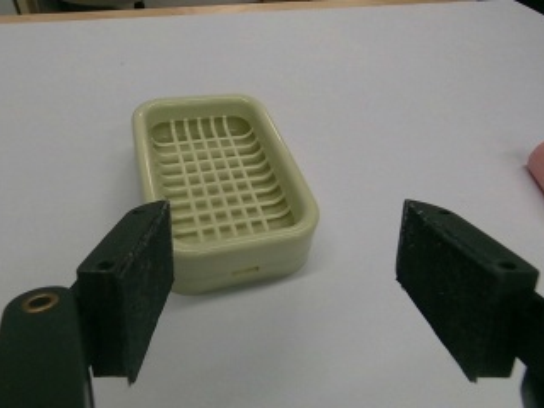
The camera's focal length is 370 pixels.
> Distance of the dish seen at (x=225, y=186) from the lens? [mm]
211 mm
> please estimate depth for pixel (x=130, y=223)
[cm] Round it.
9 cm
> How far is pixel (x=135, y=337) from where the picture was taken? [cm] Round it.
7 cm
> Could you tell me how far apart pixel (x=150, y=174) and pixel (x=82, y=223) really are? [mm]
51 mm
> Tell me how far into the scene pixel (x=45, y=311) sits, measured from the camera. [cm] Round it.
6 cm
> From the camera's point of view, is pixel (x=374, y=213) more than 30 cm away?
no
